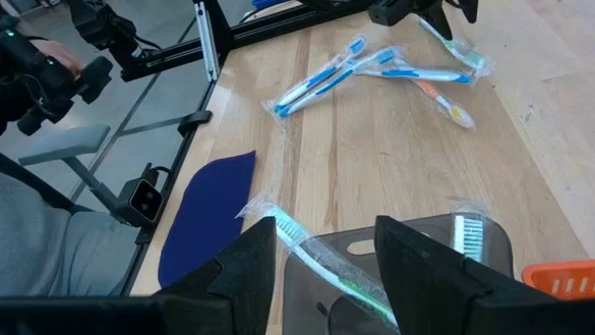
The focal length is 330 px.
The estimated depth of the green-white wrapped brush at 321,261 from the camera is 21.9 centimetres.
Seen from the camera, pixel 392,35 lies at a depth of 53.3 centimetres.
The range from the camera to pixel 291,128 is 45.2 centimetres.
